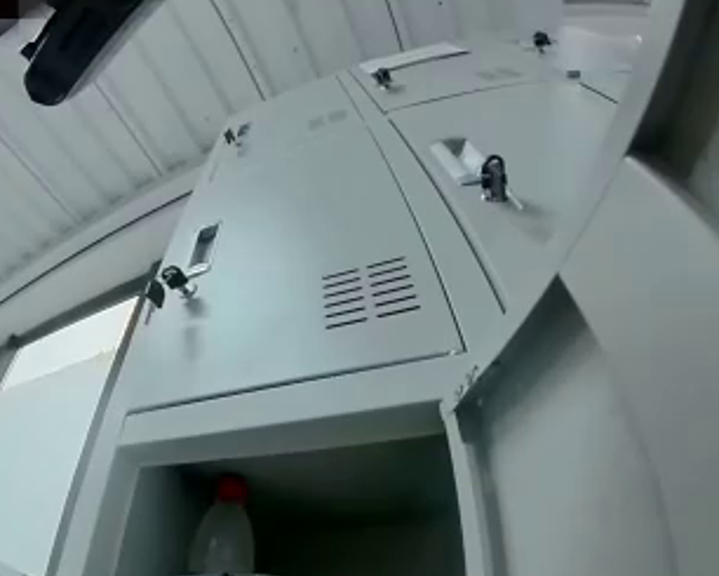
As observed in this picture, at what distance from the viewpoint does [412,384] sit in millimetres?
203

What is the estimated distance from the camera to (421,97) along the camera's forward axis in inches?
21.87

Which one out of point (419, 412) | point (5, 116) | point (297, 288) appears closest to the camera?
point (419, 412)

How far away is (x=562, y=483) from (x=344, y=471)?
23.6 cm

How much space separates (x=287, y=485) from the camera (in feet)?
1.076

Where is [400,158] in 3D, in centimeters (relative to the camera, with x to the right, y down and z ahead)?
(4.8, -14.1, 41.2)

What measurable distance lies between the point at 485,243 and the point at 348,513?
356 mm

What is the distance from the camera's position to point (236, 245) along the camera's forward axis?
0.369 metres

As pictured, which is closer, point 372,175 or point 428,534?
point 372,175

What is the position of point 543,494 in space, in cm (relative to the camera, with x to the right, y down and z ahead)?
(7.7, 7.3, 12.5)

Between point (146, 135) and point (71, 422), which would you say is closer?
point (71, 422)

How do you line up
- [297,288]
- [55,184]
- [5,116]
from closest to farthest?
[297,288], [5,116], [55,184]

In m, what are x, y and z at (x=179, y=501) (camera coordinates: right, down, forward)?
(-0.153, 0.188, 0.247)

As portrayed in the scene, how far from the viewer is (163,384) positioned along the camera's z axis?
24.3 cm

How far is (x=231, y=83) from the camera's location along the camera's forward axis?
1.713 meters

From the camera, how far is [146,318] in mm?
317

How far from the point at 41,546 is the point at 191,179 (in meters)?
1.915

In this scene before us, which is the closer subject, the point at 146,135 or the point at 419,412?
the point at 419,412

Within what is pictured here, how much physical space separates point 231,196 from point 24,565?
1.593m

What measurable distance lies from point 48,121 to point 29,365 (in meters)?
1.666

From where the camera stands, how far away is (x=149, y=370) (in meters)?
0.260

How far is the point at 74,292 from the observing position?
1929mm

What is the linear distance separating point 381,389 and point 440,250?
124mm
